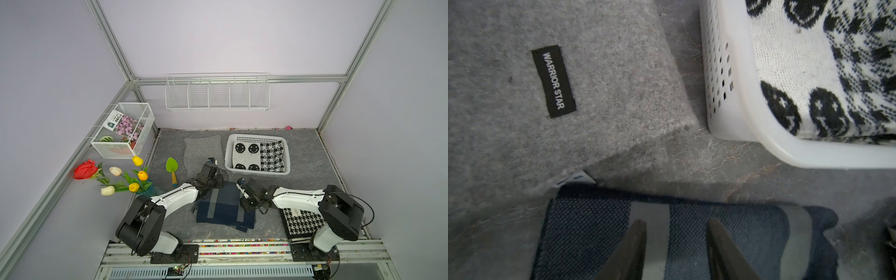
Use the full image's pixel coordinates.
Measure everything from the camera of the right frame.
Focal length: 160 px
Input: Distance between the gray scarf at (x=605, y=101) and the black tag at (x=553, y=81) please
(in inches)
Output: 1.5
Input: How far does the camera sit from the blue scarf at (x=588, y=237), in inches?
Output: 4.4
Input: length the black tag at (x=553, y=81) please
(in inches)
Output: 1.9
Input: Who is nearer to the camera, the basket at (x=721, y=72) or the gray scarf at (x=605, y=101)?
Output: gray scarf
